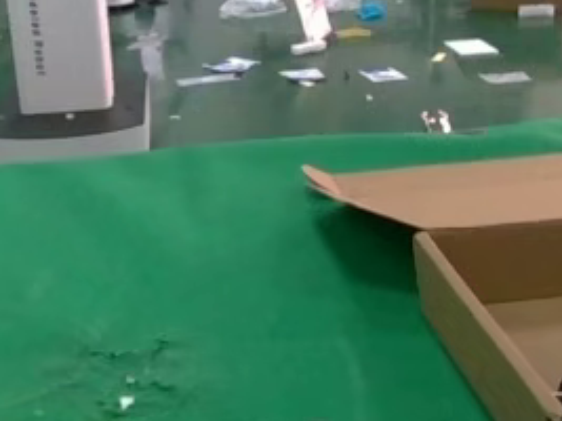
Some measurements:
Q1. how far the wider box at (502, 356) from the spot at (24, 190)
Answer in inches. Digits only.
A1. 18.7

Q2. For the wider box at (502, 356) and the spot at (24, 190), whose distance to the camera is larger?
A2. spot at (24, 190)

Q3. Compute the depth of the spot at (323, 51) in camera coordinates. Answer in inches. Digits only.
A3. 153.7

Q4. Work out which of the spot at (167, 407) and the spot at (306, 312) is closer to the camera.
A4. spot at (167, 407)

Q5. Can you see whether the spot at (514, 154) or the spot at (312, 394) is farther from the camera?
A5. spot at (514, 154)

